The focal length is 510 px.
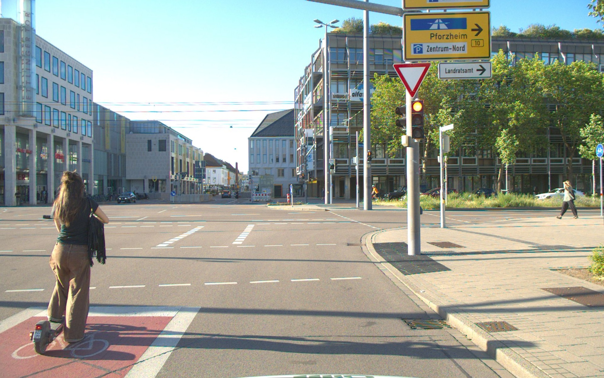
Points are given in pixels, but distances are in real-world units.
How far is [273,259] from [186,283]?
2829 mm

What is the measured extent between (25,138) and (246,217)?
58.2 metres

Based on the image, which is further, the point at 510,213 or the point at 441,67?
the point at 510,213

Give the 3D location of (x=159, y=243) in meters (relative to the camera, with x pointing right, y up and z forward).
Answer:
(-3.89, -1.45, 13.40)

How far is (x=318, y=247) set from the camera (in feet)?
41.7

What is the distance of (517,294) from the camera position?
6.96m

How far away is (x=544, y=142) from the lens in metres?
58.7

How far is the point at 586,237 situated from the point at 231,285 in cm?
1066

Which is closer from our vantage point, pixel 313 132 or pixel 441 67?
pixel 441 67

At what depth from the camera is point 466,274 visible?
861 centimetres

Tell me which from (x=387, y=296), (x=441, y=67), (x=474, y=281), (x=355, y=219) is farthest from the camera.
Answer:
(x=355, y=219)

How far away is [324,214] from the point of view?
25.7 metres

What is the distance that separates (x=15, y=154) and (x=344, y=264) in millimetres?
62082

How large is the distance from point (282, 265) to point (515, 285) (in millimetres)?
4251

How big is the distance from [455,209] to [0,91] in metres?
55.6

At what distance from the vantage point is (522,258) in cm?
999

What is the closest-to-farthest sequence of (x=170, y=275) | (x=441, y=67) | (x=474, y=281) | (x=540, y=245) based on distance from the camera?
(x=474, y=281) < (x=170, y=275) < (x=441, y=67) < (x=540, y=245)

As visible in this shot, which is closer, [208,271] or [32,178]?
[208,271]

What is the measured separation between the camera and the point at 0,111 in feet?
198

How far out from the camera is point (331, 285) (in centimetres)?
785

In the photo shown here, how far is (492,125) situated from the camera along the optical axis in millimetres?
58275

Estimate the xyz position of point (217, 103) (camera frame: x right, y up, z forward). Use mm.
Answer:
(-5963, 5202, 33700)

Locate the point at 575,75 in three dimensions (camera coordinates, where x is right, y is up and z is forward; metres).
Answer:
(30.73, 12.02, 58.22)
